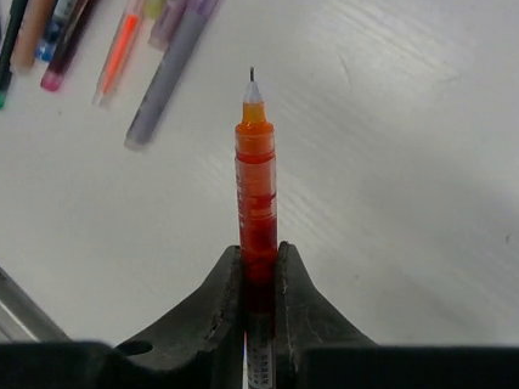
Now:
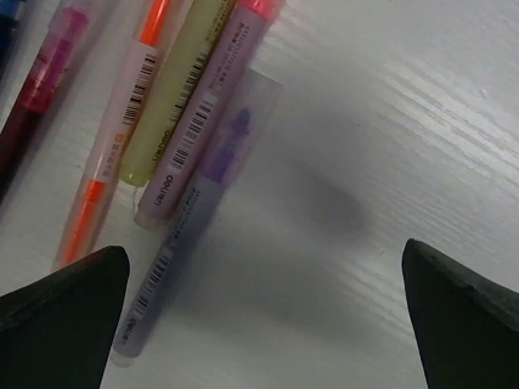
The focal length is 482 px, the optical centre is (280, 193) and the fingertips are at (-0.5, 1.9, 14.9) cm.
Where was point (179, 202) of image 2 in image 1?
[176, 29]
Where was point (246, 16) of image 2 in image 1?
out of view
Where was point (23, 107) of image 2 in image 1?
out of view
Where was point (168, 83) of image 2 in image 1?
out of view
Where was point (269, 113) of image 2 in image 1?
out of view
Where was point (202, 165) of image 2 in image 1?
[189, 1]
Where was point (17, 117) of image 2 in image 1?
out of view
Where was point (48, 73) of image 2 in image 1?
out of view
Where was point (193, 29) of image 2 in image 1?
out of view
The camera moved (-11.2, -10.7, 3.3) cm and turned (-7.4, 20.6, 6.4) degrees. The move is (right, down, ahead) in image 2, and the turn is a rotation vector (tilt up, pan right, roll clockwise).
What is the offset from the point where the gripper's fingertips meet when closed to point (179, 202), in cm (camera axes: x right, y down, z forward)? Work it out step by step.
Same point in image 1: (176, 29)
Lens distortion: small
Corrected for the turn = (176, 29) rotated by (7.4, -20.6, -6.4) degrees = (-72, -54)
Shift in y = -54 - 202 = -256 px
Pixels from centre = -54 - 193 = -247 px
Depth = (focal length * move down - pixels from centre * move ahead) / shift = (482 * (-10.7) - (-247) * 3.3) / (-256) = (-5157.4 - (-815.1)) / (-256) = -4342.3 / (-256) = 17.0 cm
Right of the camera = (x - centre x) * depth / focal length = (179 - 280) * 17.0 / 482 = -3.6 cm
Down from the camera = (y - centre y) * depth / focal length = (202 - 193) * 17.0 / 482 = 0.3 cm
From the fingertips = (right, down, depth) - fingertips = (-3.6, 0.3, 17.0) - (-0.5, 1.9, 14.9) = (-3.1, -1.6, 2.1) cm
Would closing now pinch that exact spot? no
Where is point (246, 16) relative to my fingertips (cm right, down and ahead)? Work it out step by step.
Same point in image 1: out of view, so can't triangulate
Depth ≈ 15.1 cm
Right of the camera = (x - centre x) * depth / focal length = (246 - 280) * 15.1 / 482 = -1.1 cm
Down from the camera = (y - centre y) * depth / focal length = (16 - 193) * 15.1 / 482 = -5.5 cm
From the fingertips = (right, down, depth) - fingertips = (-1.1, -5.5, 15.1) - (-0.5, 1.9, 14.9) = (-0.6, -7.4, 0.2) cm
Would closing now pinch that exact spot? no
